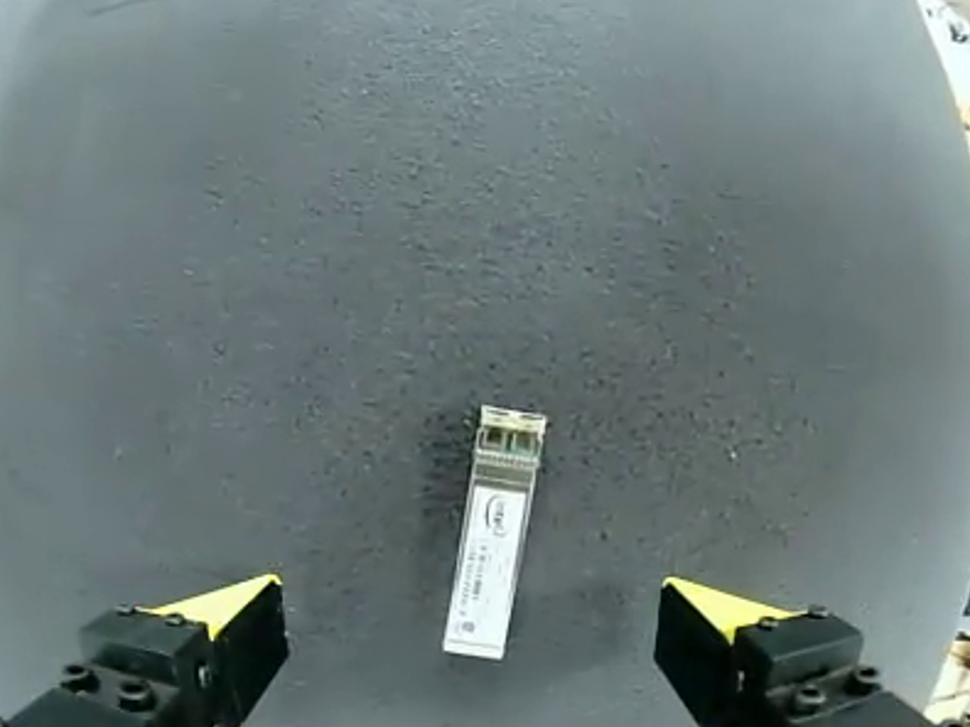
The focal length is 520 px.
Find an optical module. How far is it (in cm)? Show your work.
Pixel: (494, 536)
Edge pixels: (462, 529), (525, 538)
Apparent size = sqrt((525 - 462)^2 + (538 - 529)^2) = 64 px
Real size ≈ 1.4 cm
Distance = focal length * real size / apparent size = 520 * 1.4 / 64 = 11.4 cm
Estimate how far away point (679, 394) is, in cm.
11.8
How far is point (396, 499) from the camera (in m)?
0.117
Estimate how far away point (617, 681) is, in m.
0.112
